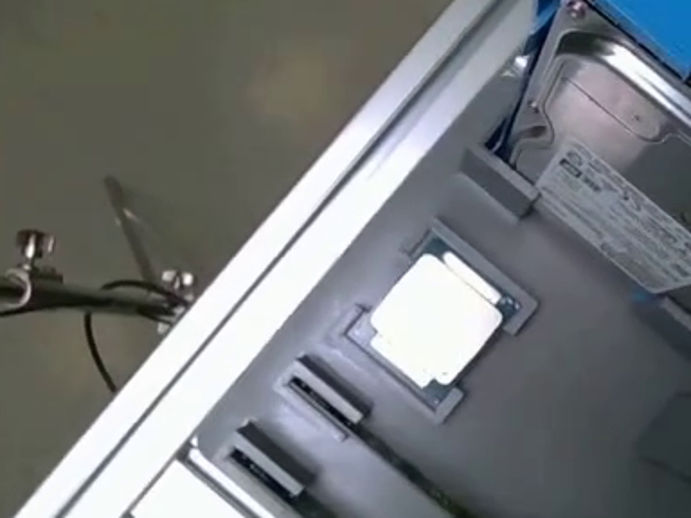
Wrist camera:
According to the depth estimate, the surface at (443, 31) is 317 millimetres from the camera.
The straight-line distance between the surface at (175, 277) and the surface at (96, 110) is 586 millimetres.
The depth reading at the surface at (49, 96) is 1301 millimetres.
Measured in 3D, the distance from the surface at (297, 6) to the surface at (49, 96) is 450 millimetres.
